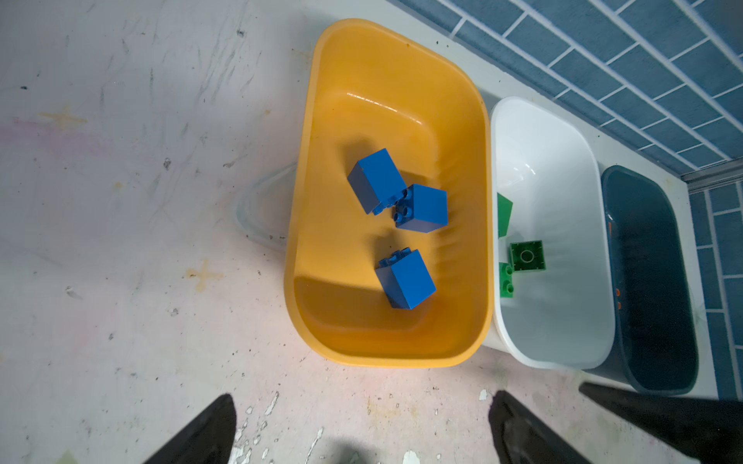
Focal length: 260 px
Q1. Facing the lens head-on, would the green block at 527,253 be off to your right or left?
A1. left

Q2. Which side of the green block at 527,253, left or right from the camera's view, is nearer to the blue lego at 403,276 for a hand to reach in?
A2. left

